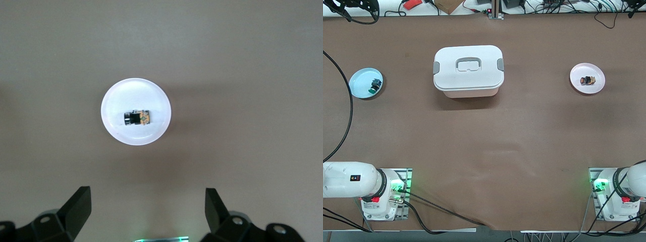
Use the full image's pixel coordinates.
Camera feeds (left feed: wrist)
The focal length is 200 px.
Prompt: How far should the hand move laterally to line up with the orange switch near (137, 118)?
[1] right: 5 cm
[2] left: 5 cm
Response: 2

Prompt: my fingertips and the pink plate near (151, 93): how far apart?
[1] 59 cm
[2] 94 cm
[3] 147 cm
[4] 38 cm
Response: 4

Prompt: Determine the vertical component, in the gripper camera image, of the orange switch near (137, 118)'s offset from the gripper's pointing line.
[1] up: 3 cm
[2] down: 3 cm
Response: 1

Prompt: Camera-to-orange switch near (137, 118) range?
[1] 51 cm
[2] 97 cm
[3] 184 cm
Response: 1

